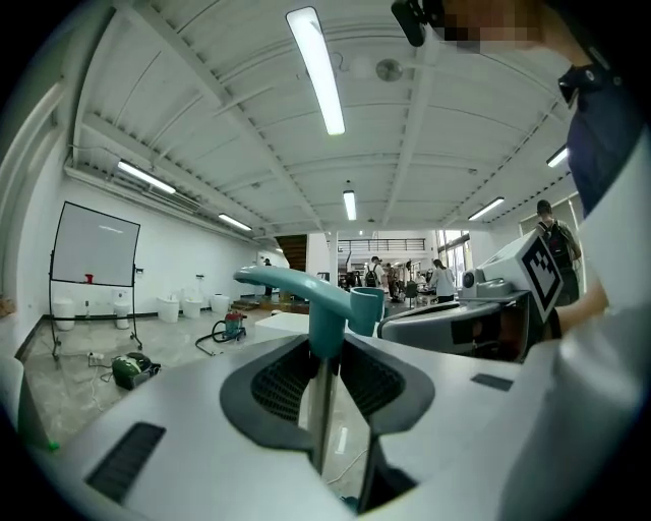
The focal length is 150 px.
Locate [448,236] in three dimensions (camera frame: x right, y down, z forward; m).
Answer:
(6.755, -1.261, 7.093)

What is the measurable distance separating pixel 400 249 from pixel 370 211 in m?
4.670

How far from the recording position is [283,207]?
3851 millimetres

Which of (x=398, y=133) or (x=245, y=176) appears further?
(x=245, y=176)

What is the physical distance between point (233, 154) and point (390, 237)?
25.311 ft

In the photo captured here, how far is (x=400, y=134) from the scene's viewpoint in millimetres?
1605

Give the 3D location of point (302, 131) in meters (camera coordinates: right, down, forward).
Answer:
(-0.292, -1.680, 1.670)

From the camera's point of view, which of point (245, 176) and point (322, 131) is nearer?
point (322, 131)

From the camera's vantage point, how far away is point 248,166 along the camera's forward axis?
2268 millimetres

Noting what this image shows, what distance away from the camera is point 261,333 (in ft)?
5.161

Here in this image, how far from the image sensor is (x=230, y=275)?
511.9cm

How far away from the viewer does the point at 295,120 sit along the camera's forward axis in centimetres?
149.4

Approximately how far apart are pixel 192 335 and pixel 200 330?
34.5cm

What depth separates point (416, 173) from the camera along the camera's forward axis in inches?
92.91

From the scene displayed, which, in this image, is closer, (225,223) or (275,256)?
(225,223)

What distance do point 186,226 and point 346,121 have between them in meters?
4.619

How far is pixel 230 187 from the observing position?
2.816 m
